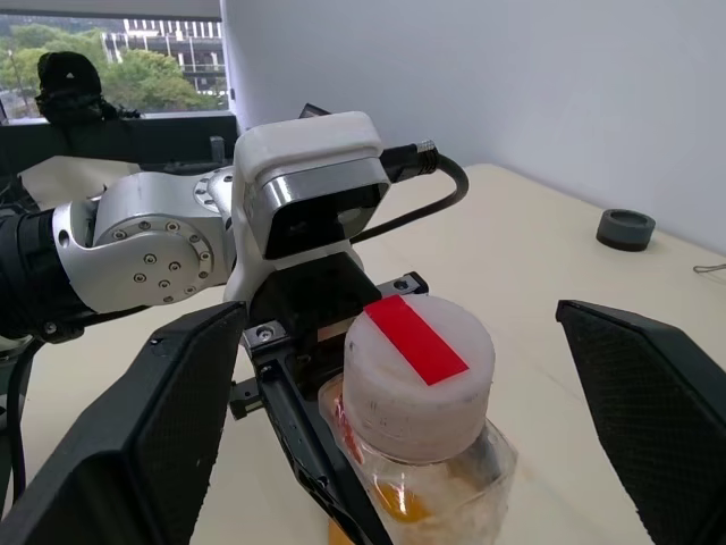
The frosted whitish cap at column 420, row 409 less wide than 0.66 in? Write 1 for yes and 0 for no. 0
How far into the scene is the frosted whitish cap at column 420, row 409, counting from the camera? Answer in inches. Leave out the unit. 4
